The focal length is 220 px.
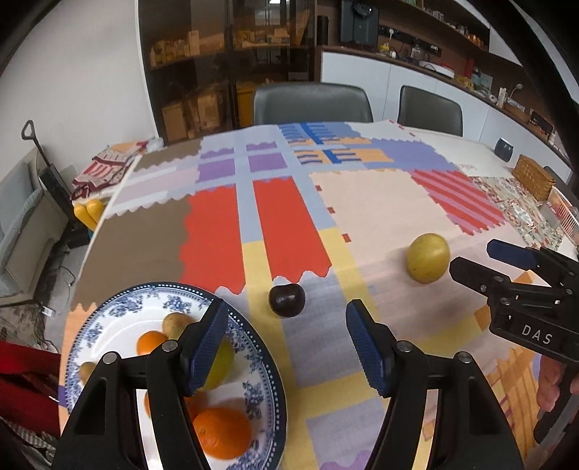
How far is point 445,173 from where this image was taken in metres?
0.37

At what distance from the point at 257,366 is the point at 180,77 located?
51.51 inches

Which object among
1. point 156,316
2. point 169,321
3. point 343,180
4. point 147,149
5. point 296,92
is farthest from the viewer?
point 147,149

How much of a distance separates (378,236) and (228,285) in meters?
0.17

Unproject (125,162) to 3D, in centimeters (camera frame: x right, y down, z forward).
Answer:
(-87.9, -45.2, 90.9)

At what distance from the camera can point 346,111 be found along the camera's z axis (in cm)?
55.4

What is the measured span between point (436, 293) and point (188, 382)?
23.2 cm

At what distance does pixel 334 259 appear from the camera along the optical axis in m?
0.22

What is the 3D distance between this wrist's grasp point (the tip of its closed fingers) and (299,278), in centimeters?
8.0

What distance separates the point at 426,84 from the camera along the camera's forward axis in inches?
33.63

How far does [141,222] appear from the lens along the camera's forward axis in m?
0.27

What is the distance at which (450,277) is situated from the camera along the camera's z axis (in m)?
0.20

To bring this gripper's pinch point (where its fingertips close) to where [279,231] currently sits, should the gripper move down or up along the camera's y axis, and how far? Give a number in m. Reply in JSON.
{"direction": "up", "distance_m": 0.052}

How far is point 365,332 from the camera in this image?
0.282ft

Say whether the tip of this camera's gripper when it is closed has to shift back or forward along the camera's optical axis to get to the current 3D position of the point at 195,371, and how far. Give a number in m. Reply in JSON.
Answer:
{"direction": "back", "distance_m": 0.063}

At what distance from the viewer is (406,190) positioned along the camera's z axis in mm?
314

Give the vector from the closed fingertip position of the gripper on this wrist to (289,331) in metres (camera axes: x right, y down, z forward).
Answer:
(0.003, 0.036, 0.045)

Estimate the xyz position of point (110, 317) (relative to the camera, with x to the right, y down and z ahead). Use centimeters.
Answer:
(-17.5, 7.1, 16.1)

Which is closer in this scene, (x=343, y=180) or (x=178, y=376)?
(x=178, y=376)

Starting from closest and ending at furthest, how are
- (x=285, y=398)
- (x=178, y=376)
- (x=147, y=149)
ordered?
(x=178, y=376) < (x=285, y=398) < (x=147, y=149)

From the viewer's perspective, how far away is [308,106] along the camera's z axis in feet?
1.73

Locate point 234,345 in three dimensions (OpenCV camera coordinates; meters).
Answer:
(-0.040, 0.077, 0.156)

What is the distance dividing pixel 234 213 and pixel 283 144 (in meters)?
0.23

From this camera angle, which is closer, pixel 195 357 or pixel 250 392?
pixel 195 357

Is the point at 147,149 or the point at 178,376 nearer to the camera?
the point at 178,376

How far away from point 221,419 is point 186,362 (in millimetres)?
72

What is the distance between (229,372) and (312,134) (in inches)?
18.77
